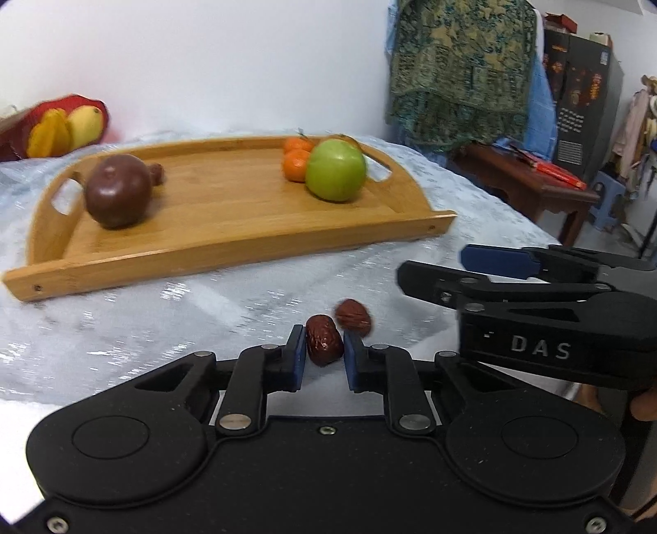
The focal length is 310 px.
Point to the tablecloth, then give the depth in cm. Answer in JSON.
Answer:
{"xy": [205, 312], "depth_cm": 17.4}

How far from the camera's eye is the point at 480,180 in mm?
702

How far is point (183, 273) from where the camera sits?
0.19 metres

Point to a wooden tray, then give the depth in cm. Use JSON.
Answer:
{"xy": [230, 259], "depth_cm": 19.9}

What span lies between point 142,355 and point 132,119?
649mm

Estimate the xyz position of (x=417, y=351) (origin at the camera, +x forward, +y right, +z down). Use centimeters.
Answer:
(17.7, 5.6, 5.8)

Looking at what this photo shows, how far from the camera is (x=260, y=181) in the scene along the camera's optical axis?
0.31 m

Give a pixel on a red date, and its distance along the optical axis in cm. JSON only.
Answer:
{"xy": [325, 344], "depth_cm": 14.2}

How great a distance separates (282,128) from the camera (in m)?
0.72

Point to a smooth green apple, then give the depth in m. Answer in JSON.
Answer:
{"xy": [336, 169], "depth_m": 0.266}

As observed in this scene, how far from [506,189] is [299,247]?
0.63 meters

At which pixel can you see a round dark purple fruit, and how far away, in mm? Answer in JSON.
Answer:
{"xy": [118, 191], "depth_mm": 191}

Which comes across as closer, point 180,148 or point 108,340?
point 108,340

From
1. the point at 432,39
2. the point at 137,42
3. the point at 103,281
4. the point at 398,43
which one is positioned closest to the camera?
the point at 103,281

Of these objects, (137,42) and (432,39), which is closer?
(137,42)

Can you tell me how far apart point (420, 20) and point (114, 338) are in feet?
3.01

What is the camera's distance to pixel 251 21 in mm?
529

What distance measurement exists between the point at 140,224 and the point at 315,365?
7.33 inches

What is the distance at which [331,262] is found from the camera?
0.23m

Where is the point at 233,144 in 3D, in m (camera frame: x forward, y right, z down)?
(0.385, -0.129, -0.155)

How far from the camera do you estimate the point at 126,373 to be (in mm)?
130

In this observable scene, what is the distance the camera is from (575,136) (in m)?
2.10
